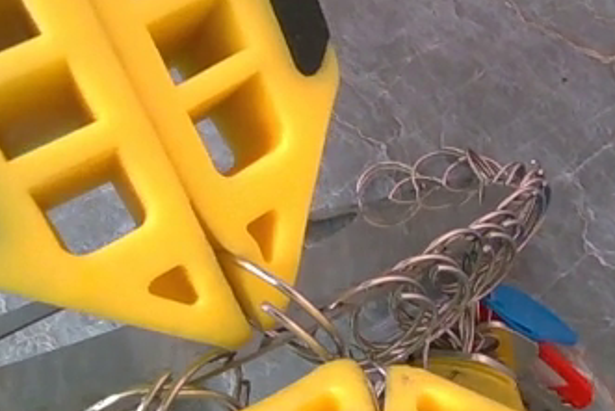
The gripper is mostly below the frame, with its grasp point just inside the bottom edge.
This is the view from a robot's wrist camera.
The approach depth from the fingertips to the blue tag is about 6.4 cm.
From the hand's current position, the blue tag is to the right.
